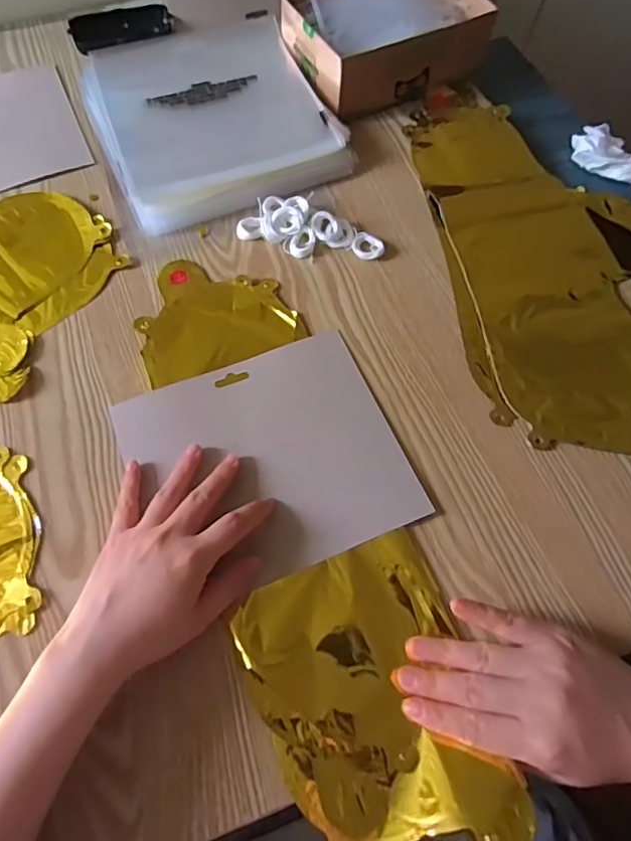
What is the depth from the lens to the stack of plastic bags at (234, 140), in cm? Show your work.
Edges: (106, 156), (314, 90)
Actual span across the line of sight: about 21.8 cm
Span in the image = sqrt((314 - 106)^2 + (156 - 90)^2) = 218 px
Focal length: about 560 px
Distance = focal length * actual span / span in the image = 560 * 21.8 / 218 = 56.0 cm
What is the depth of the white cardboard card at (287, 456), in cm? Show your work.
Edges: (124, 463), (358, 367)
Actual span across the line of sight: about 18.7 cm
Span in the image = sqrt((358 - 124)^2 + (463 - 367)^2) = 253 px
Distance = focal length * actual span / span in the image = 560 * 18.7 / 253 = 41.4 cm
